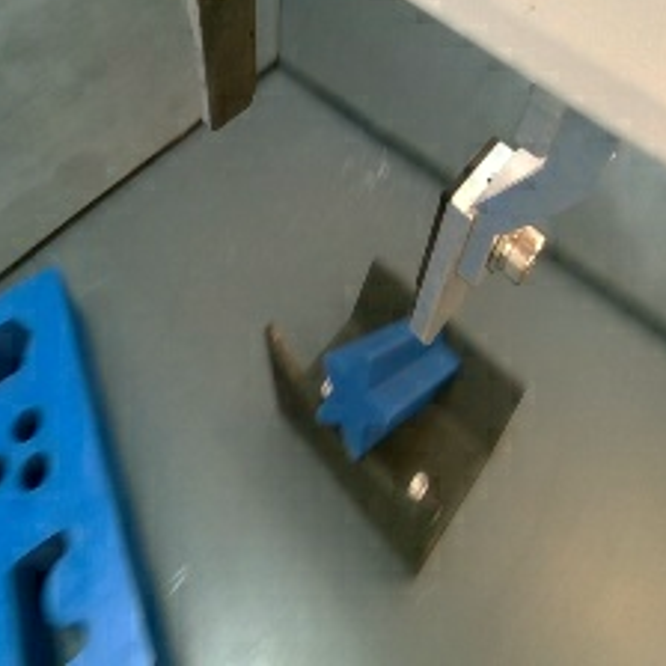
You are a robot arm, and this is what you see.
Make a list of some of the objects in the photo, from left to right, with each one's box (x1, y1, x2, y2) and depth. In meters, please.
1. black metal bracket: [268, 262, 523, 571]; 0.284 m
2. blue star-shaped block: [318, 321, 461, 461]; 0.244 m

